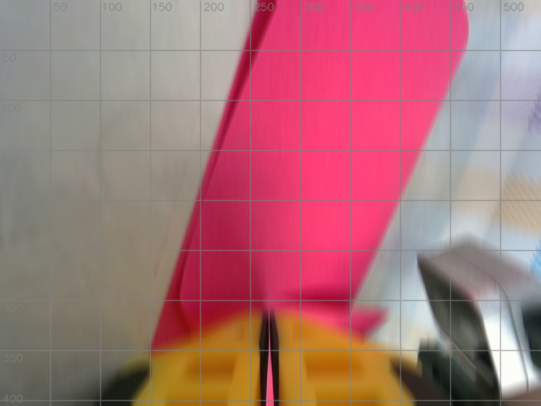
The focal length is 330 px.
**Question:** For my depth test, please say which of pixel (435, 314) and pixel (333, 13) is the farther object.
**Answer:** Pixel (435, 314)

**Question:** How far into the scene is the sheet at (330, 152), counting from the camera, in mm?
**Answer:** ~91 mm

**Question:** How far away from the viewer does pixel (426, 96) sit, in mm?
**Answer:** ~125 mm

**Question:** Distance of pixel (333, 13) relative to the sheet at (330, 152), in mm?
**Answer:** ~34 mm

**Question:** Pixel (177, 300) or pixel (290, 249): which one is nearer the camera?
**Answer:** Pixel (177, 300)

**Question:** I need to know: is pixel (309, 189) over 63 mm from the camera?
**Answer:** Yes

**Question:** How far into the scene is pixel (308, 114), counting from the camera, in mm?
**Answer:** ~80 mm

